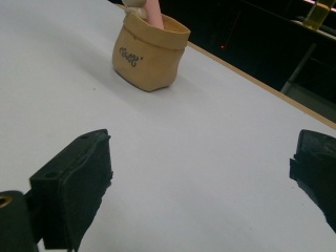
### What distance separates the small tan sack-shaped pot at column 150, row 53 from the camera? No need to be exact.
approx. 0.25 metres

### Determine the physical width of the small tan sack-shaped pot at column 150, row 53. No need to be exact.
approx. 0.08 metres

